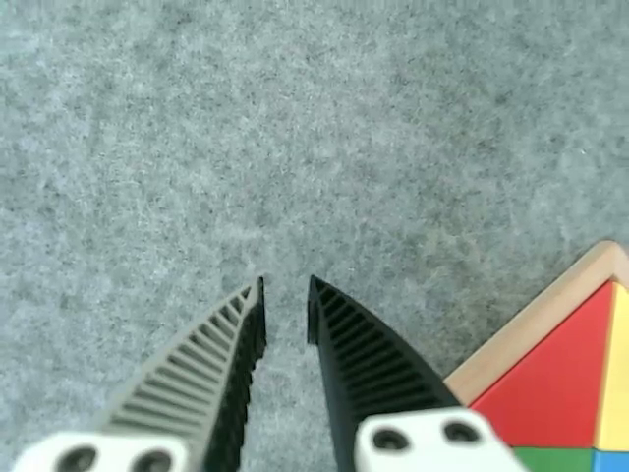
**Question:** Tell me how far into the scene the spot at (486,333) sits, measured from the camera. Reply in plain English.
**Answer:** I'd estimate 0.182 meters.

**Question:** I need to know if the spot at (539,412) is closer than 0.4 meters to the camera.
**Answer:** Yes

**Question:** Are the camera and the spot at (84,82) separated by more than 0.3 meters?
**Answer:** No

